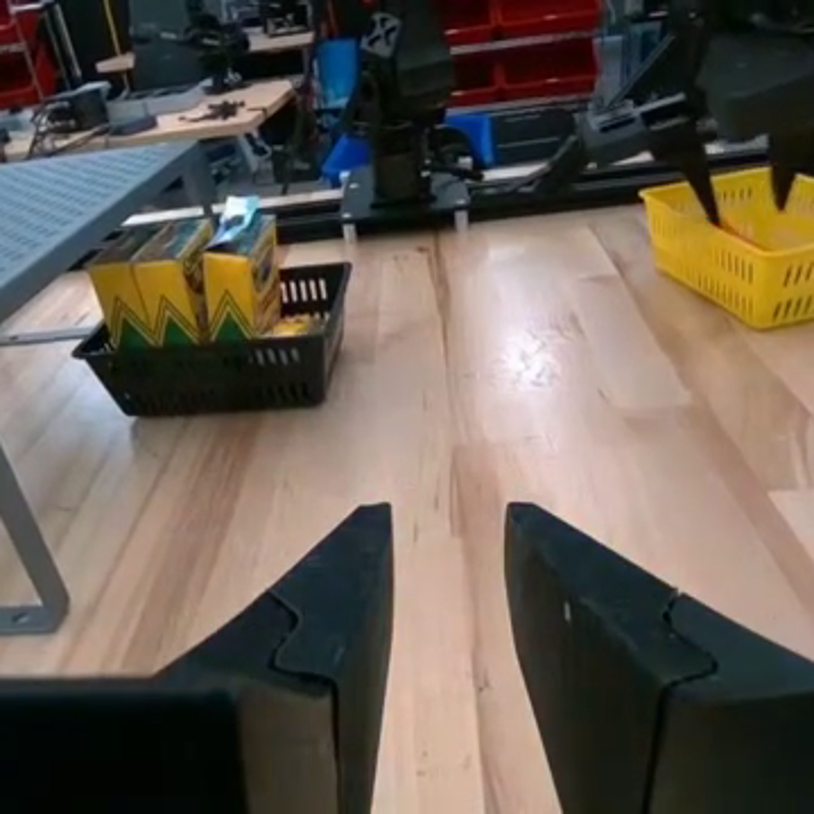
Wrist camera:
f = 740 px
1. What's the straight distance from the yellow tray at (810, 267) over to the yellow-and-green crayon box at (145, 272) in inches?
15.2
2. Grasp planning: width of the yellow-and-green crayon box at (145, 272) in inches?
2.5
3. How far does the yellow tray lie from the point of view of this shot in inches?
16.9
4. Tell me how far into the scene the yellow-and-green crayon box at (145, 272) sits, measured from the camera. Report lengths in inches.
16.2
